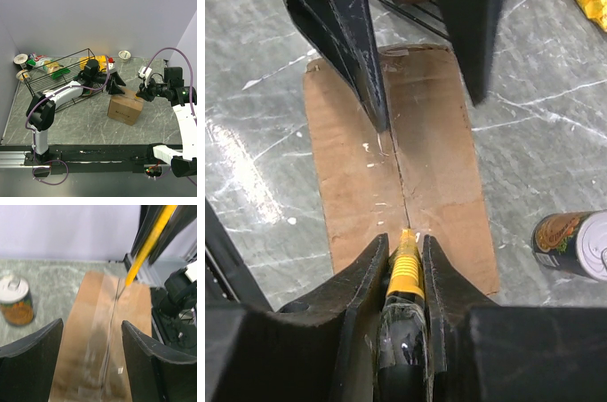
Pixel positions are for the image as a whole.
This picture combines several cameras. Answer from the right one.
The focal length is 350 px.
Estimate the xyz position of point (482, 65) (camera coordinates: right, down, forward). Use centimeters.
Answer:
(4.0, -7.2, 18.4)

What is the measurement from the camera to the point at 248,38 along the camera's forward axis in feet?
1.45

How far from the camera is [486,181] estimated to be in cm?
44.8

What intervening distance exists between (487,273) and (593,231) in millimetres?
182

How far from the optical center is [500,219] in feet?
1.46

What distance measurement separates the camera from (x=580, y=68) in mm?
468

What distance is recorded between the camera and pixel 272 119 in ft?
1.43

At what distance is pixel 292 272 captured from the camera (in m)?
0.42

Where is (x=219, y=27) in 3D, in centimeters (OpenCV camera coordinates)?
(-23.4, -21.8, 44.2)

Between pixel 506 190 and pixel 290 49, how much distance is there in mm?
329

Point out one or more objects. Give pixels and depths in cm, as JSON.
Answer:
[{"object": "yellow cutter", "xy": [404, 272], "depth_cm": 10.5}]

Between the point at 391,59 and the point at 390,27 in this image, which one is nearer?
the point at 391,59

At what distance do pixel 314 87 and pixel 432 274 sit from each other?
167 millimetres

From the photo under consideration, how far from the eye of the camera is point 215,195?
42.6cm

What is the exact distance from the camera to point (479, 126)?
17.83 inches

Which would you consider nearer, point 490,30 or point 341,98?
point 490,30

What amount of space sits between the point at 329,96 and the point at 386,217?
84 mm
